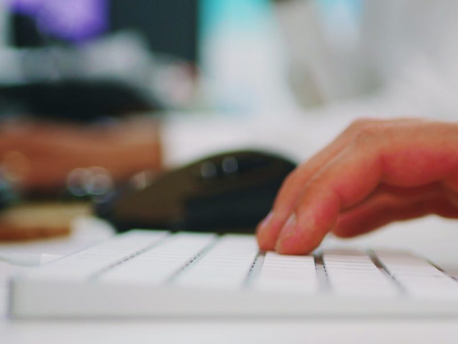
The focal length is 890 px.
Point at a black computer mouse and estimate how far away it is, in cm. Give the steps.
Position in the image: (201, 195)
Edge pixels: (97, 215), (293, 169)
Size in pixels = sqrt((293 - 97)^2 + (215 - 169)^2) = 201 px
Physical size ≈ 9.8 cm
Distance from the camera = focal length * physical size / size in pixels = 890 * 9.8 / 201 = 43.4 cm
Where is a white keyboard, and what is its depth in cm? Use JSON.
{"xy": [233, 280], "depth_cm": 21.7}
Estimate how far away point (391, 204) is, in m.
0.378
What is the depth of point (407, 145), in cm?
30.9
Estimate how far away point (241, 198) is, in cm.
43.7
